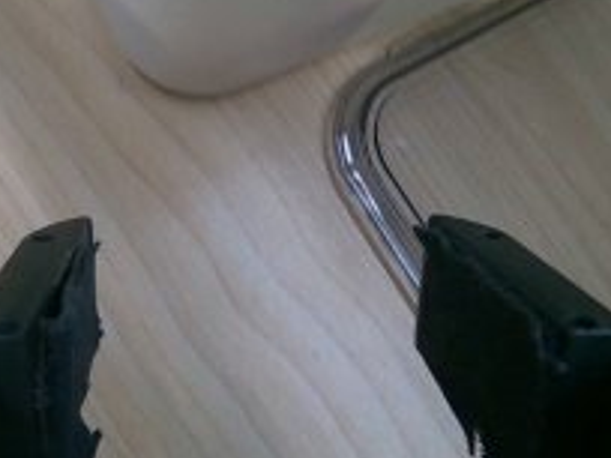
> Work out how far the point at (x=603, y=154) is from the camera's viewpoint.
The camera sees the point at (x=603, y=154) at a depth of 23cm.
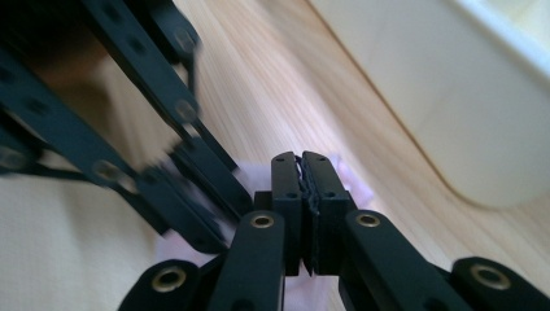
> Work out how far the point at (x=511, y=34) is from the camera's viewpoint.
The camera sees the point at (x=511, y=34) at a depth of 10cm.
